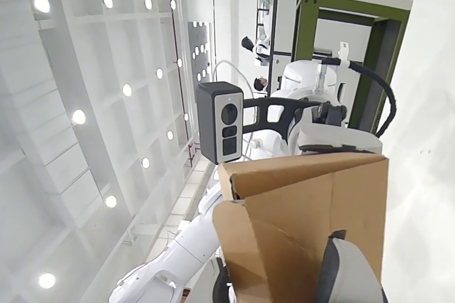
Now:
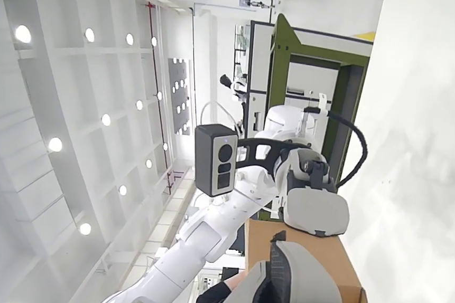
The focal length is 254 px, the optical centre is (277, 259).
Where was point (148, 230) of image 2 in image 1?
[171, 203]
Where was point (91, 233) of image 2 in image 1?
[117, 205]
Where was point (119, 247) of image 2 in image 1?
[143, 220]
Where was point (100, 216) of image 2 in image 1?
[124, 189]
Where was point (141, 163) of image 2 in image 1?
[162, 135]
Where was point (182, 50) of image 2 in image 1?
[202, 13]
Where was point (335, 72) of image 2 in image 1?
[368, 28]
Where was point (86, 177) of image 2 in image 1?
[110, 149]
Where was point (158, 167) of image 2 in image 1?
[179, 139]
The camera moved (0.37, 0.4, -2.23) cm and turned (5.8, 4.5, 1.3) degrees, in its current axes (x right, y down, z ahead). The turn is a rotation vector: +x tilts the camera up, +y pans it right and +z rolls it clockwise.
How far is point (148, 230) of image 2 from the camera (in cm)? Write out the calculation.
Same point in image 1: (171, 203)
Lens distortion: small
With the camera's turn undone = (171, 203) rotated by (-5.8, -4.5, -1.3) degrees = (148, 231)
Disparity in y = 231 − 230 = 1 px, too small to triangulate
Depth ≈ 601.6 cm
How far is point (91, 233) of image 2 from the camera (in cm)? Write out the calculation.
Same point in image 1: (117, 205)
Lens distortion: small
With the camera's turn undone = (117, 205) rotated by (-5.8, -4.5, -1.3) degrees = (90, 233)
Disparity in x = 90 − 91 = -1 px, too small to triangulate
Depth ≈ 453.4 cm
